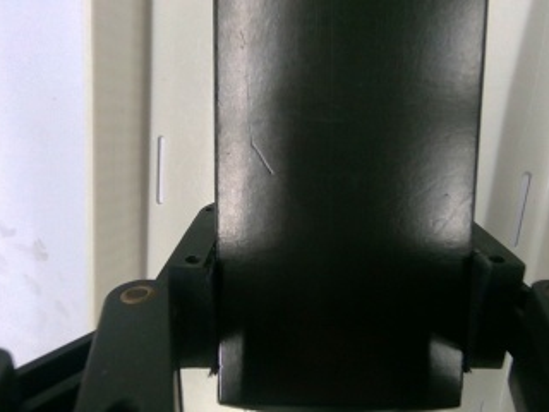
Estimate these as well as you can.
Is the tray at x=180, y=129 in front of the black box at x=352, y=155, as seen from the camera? no
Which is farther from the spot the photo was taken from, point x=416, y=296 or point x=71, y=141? I'd go with point x=71, y=141.
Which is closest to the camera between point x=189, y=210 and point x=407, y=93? It's point x=407, y=93.
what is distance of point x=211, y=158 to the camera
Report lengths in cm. Roughly 18.8 cm from the viewpoint.
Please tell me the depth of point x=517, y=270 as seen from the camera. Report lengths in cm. It's roughly 7.0 cm from the lens.
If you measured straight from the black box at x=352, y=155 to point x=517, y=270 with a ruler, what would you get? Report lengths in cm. Estimated: 3.9 cm.
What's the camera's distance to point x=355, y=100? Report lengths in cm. That's 7.1 cm.
